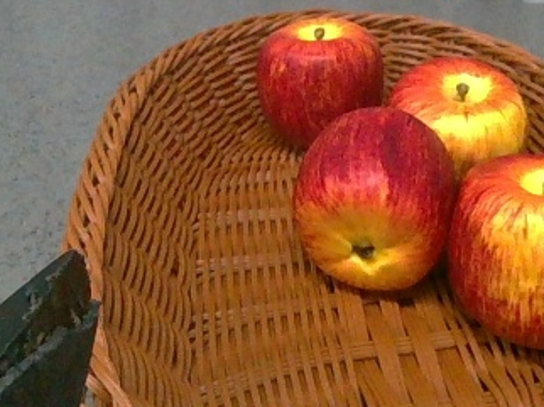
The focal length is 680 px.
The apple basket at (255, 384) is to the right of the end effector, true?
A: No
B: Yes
A
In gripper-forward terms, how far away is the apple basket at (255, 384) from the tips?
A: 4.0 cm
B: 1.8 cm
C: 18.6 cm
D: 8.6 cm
D
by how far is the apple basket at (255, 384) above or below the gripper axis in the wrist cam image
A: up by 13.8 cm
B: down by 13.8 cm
B
